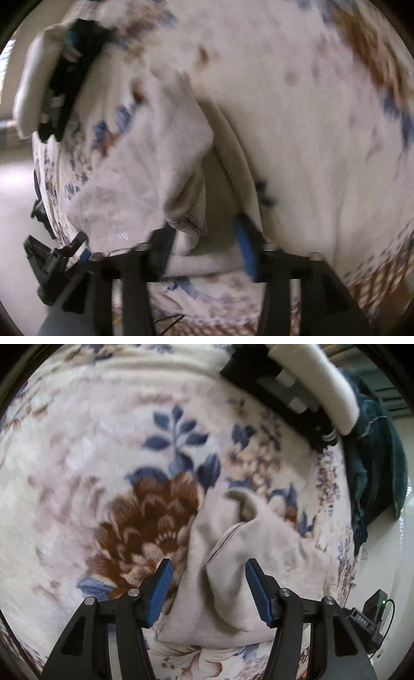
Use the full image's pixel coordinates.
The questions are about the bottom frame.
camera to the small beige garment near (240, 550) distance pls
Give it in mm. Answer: 140
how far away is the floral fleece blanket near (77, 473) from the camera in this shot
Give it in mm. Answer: 102
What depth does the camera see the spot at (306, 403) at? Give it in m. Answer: 0.181
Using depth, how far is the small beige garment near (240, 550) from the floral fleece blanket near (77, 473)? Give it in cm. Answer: 16.8
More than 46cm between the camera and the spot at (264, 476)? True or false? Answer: false
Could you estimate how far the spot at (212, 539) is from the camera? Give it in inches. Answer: 5.6
